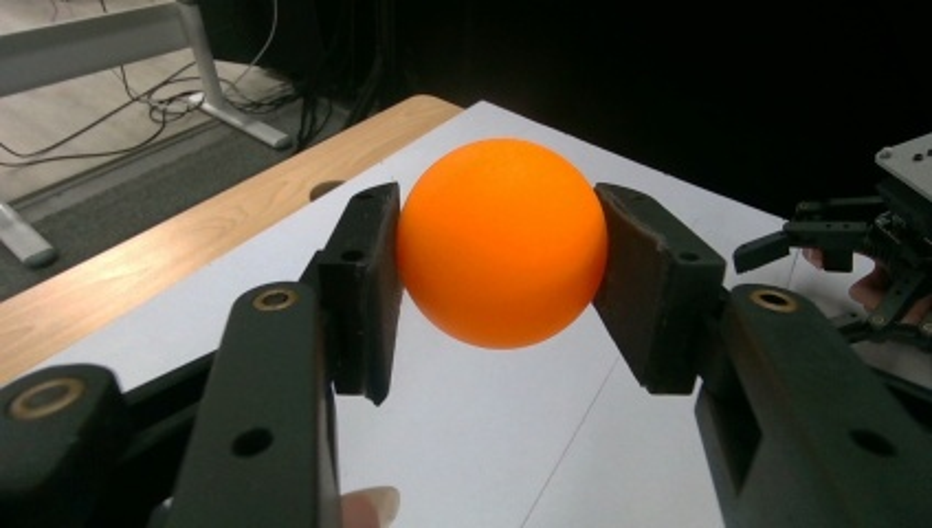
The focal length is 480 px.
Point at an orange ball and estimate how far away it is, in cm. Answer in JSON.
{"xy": [502, 236], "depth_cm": 9.3}
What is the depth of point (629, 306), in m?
0.093
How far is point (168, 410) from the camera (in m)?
0.072
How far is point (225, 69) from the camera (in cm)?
220.9
